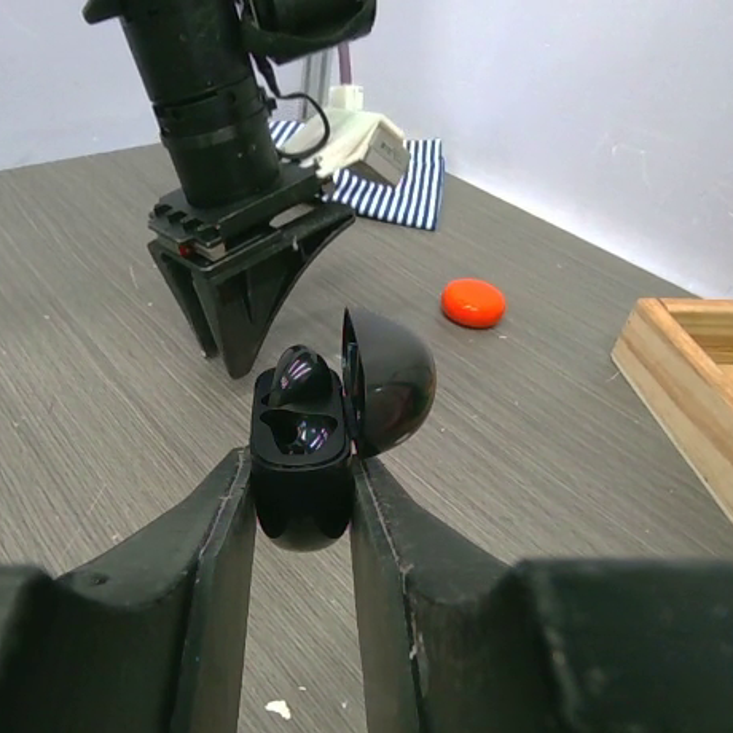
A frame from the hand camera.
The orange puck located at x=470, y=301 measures 4.8cm across.
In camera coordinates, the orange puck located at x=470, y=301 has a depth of 47.1cm.
